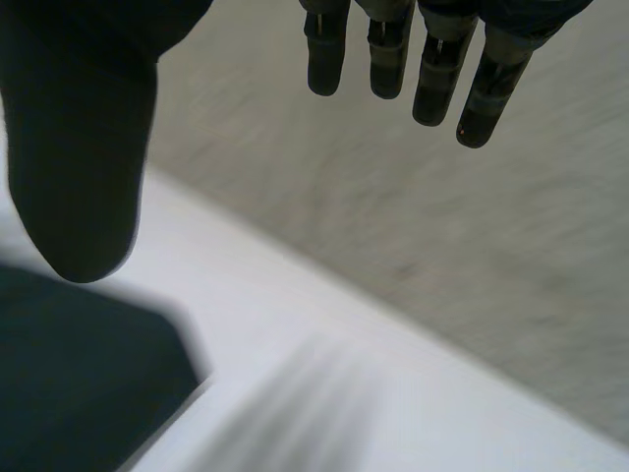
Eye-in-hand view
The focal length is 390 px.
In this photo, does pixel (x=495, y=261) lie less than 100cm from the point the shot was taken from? Yes.
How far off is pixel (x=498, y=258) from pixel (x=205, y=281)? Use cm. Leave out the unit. 40.8
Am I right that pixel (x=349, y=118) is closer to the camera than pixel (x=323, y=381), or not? No.
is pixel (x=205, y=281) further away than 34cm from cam Yes.
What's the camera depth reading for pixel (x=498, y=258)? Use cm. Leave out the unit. 55.3
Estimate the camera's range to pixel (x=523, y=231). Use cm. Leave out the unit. 53.6
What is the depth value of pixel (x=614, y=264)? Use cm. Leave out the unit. 49.9
